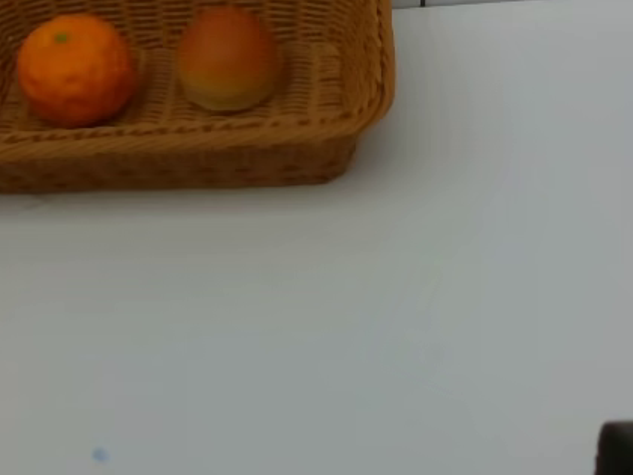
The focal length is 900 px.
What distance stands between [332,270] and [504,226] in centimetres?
9.3

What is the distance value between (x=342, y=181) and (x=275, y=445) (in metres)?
0.171

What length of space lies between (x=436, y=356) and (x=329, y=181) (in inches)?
5.14

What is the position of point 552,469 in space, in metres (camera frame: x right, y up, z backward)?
(0.097, -0.096, -0.383)

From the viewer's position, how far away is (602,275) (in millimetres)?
454

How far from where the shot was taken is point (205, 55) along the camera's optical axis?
531 mm

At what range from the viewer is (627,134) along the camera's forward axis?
1.719ft

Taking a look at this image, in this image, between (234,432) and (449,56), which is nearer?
(234,432)

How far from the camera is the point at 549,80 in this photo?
0.562 metres

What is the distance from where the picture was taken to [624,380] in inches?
16.20

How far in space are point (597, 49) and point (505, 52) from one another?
2.17 inches

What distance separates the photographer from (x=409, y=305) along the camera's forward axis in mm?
446

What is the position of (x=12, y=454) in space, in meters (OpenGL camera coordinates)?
(-0.136, -0.097, -0.399)

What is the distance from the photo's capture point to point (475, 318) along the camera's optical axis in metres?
0.439

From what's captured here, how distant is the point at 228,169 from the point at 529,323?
0.176 meters

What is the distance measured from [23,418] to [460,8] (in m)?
0.393

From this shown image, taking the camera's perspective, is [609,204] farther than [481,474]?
Yes

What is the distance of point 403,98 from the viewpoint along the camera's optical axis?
0.559m

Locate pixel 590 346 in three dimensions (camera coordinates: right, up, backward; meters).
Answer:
(0.124, -0.049, -0.425)

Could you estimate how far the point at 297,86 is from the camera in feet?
1.859

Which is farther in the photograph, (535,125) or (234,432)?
(535,125)
